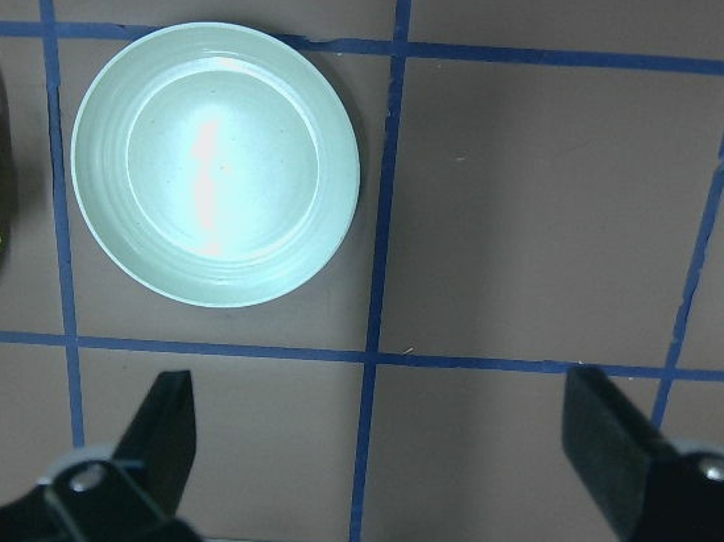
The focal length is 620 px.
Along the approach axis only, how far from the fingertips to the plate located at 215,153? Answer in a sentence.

Measured along the approach axis, the fingertips are short of the plate located at 215,153 by 28.3 centimetres.

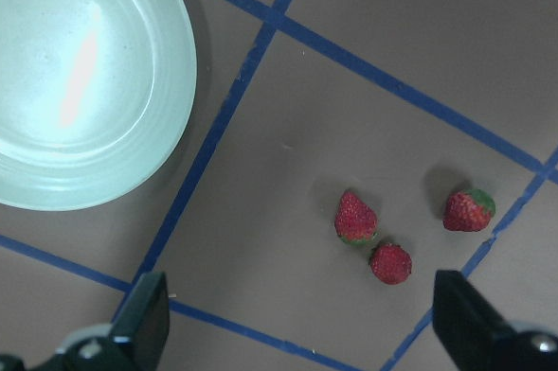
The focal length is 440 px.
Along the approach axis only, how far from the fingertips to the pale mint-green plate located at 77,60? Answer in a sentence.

Measured along the approach axis, the fingertips are short of the pale mint-green plate located at 77,60 by 13.8 centimetres.

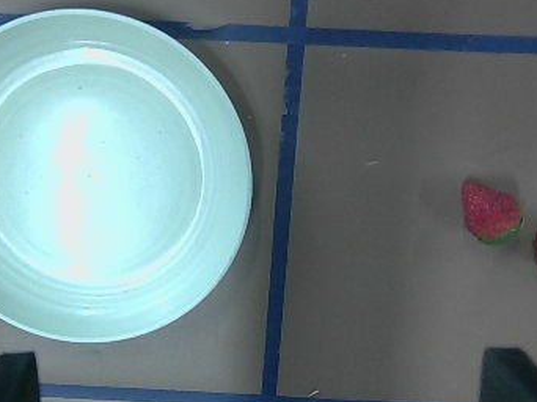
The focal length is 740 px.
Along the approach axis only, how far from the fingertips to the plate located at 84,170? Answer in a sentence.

Measured along the approach axis, the fingertips are short of the plate located at 84,170 by 28.1 centimetres.

